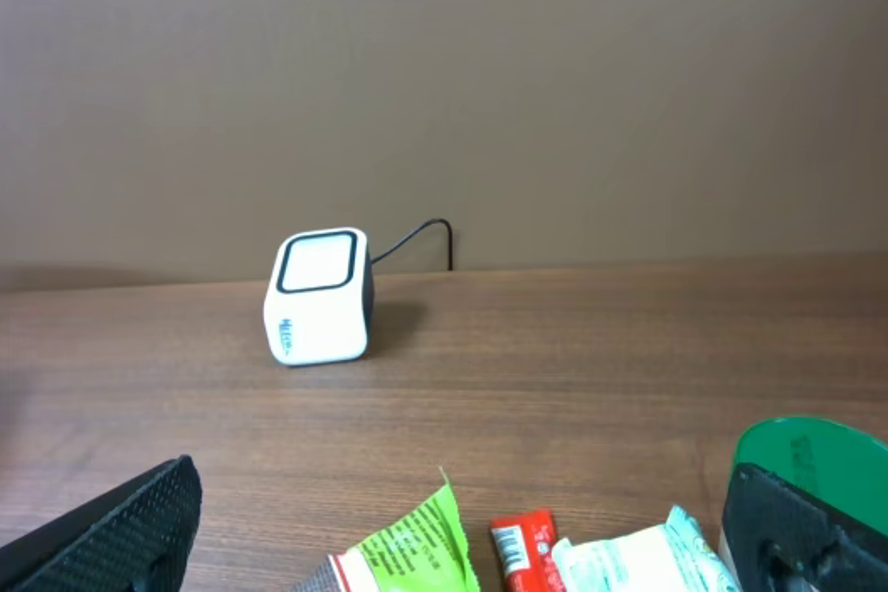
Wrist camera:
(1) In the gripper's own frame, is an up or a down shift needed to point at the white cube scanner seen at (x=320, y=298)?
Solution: Shift down.
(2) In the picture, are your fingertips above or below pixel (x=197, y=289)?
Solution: The fingertips appear below pixel (x=197, y=289) in the picture.
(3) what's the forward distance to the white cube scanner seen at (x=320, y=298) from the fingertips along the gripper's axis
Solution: 36 cm or so.
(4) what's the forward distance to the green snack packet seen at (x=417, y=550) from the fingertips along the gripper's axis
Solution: 12 cm or so.
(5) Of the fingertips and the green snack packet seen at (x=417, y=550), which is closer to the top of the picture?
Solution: The fingertips are nearer the top of the picture than the green snack packet seen at (x=417, y=550).
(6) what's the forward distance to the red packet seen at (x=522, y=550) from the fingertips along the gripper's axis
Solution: 13 cm or so.
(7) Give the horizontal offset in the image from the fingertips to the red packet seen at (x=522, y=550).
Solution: That's 3 cm to the right.
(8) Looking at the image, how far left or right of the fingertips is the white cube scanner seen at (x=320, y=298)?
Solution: 13 cm to the left or so.
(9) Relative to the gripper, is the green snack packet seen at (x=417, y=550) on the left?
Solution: Yes
